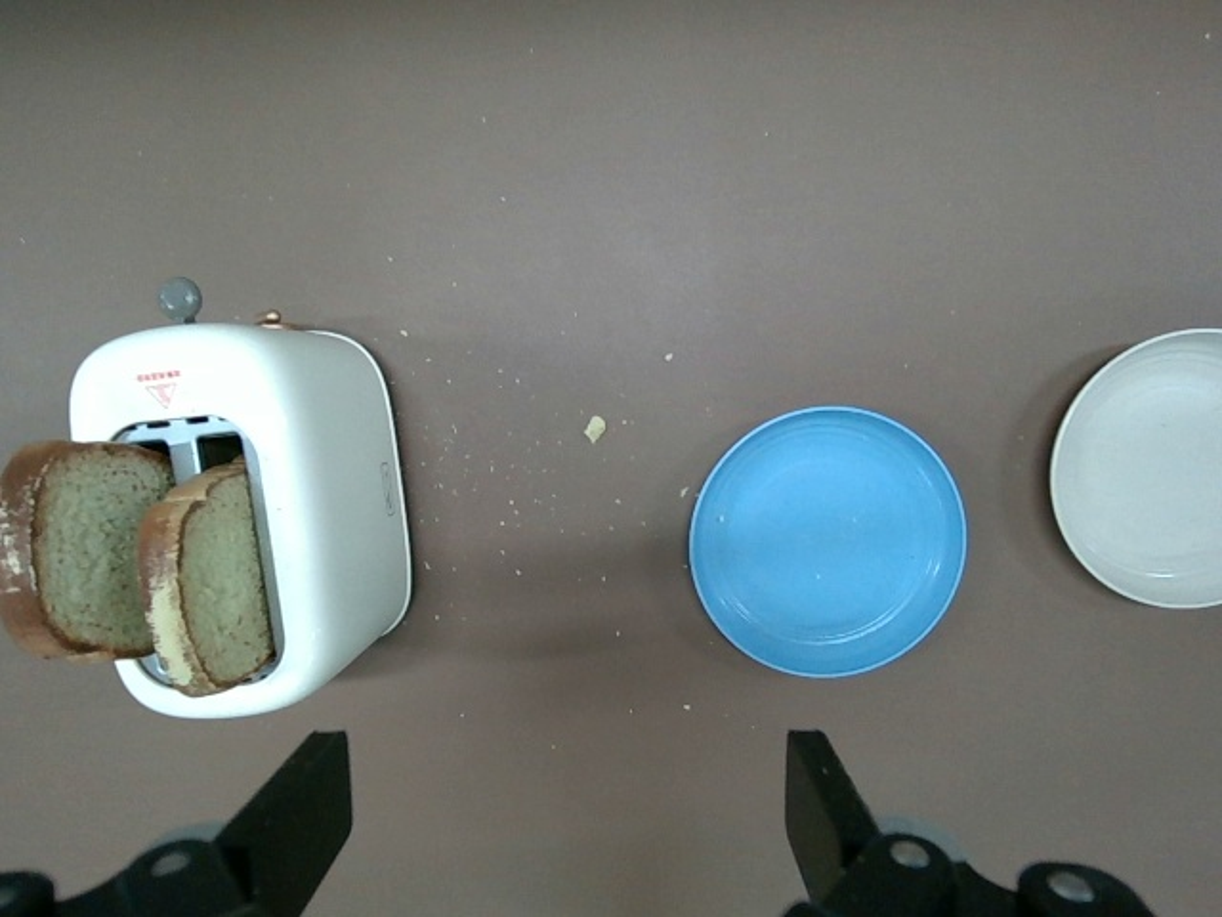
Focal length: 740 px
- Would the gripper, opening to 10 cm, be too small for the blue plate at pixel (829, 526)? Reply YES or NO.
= YES
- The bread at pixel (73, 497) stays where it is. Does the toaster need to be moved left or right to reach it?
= left
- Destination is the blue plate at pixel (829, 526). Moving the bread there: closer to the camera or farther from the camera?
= farther
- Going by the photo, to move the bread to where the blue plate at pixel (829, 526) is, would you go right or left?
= right
